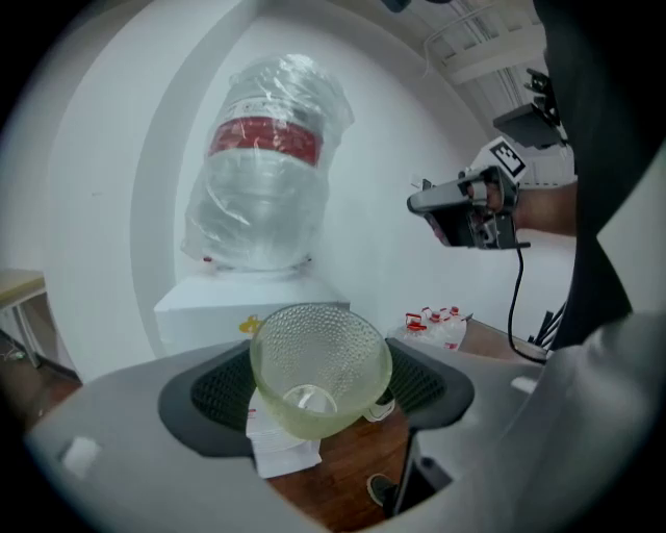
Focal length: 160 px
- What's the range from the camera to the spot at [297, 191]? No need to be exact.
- 24 cm
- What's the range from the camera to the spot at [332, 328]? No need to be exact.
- 9 cm
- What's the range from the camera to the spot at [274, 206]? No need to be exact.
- 22 cm
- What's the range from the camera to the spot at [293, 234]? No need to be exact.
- 27 cm
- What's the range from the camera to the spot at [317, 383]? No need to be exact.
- 9 cm
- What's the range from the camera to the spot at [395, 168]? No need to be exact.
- 79 cm
